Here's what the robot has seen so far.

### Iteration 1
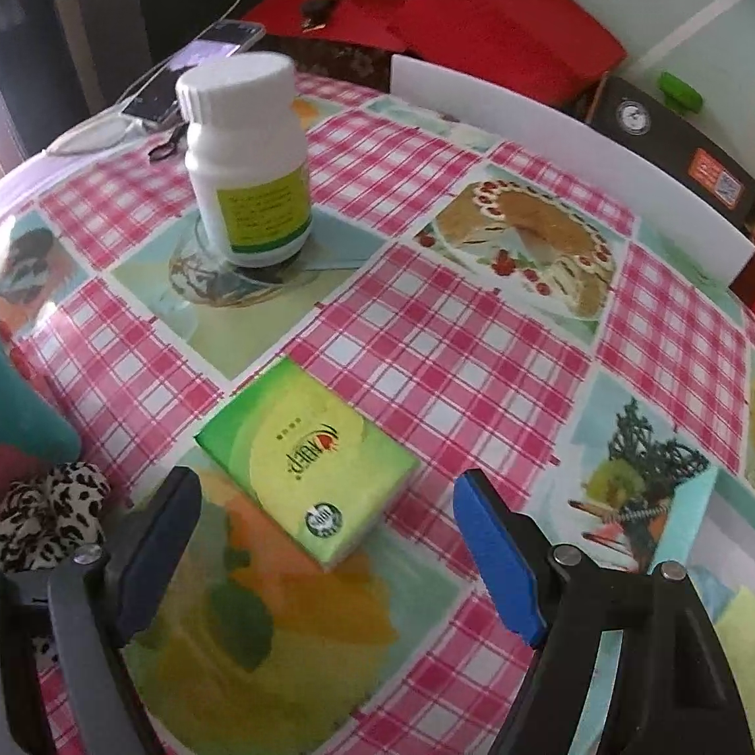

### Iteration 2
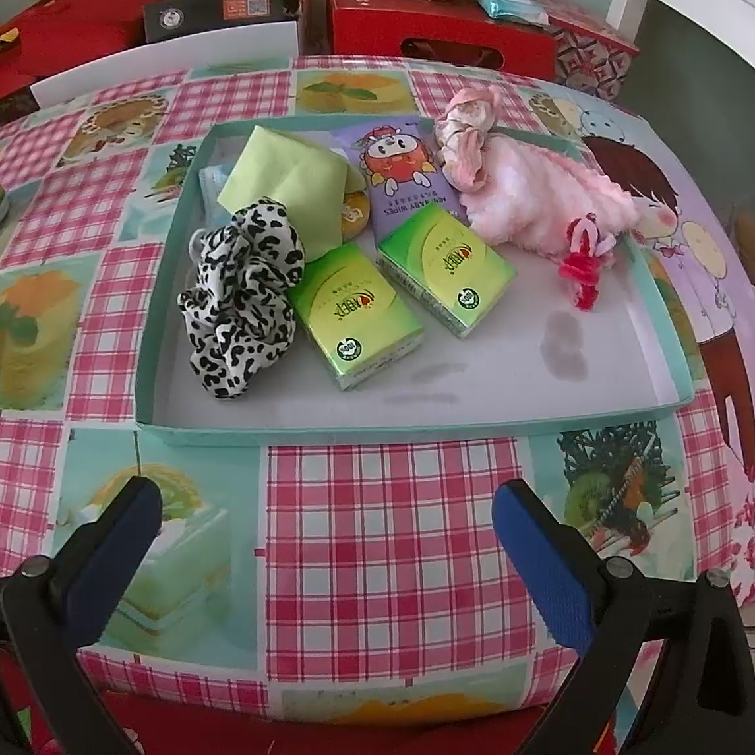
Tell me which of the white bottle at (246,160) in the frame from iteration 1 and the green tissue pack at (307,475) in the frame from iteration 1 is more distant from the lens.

The white bottle.

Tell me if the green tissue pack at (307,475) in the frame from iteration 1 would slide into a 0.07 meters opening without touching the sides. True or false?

True.

